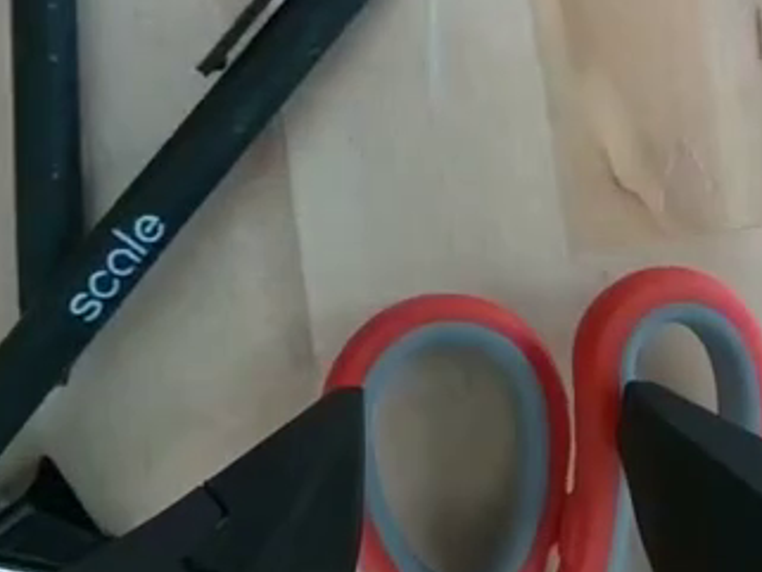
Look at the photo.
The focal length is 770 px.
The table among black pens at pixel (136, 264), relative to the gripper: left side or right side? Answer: Left, as far as I can tell.
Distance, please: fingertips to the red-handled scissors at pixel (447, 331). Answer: The gap is 1.6 cm.
